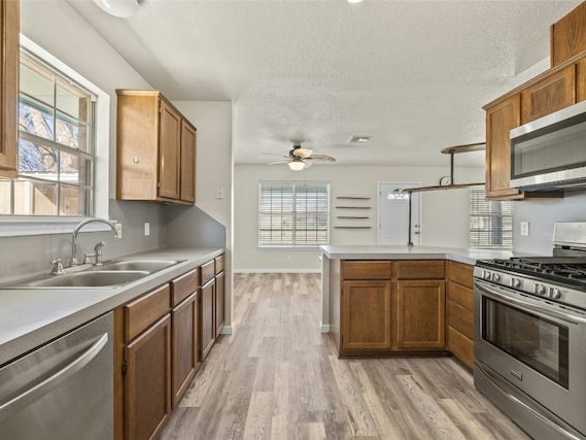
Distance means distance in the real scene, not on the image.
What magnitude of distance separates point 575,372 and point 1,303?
2.38 meters

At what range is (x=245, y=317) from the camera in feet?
13.0

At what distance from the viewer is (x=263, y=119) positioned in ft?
13.5

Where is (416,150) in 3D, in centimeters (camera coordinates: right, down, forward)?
(233, -130, 609)

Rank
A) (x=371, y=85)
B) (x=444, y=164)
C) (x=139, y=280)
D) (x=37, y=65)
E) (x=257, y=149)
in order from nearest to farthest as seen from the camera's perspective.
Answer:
1. (x=139, y=280)
2. (x=37, y=65)
3. (x=371, y=85)
4. (x=257, y=149)
5. (x=444, y=164)

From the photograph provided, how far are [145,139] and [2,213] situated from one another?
115 centimetres

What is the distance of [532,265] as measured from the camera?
1871 mm

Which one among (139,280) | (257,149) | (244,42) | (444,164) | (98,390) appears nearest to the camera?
(98,390)

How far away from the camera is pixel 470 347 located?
7.95 ft

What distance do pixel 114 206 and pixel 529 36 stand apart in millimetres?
3263

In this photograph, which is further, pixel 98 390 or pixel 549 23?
pixel 549 23

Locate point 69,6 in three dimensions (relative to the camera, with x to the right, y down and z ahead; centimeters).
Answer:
(-136, -130, 200)

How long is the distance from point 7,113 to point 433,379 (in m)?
2.85

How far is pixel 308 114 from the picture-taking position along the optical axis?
395cm

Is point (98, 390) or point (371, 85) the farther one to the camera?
point (371, 85)

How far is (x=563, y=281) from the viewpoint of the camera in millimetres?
1547

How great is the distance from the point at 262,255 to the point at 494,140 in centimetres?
562

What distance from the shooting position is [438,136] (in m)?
5.04

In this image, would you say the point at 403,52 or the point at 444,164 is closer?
the point at 403,52

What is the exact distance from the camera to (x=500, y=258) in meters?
2.37

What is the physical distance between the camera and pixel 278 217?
297 inches

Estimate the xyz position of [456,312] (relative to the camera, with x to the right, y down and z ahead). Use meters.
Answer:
(1.33, 0.75, 2.62)

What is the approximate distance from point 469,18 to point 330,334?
114 inches
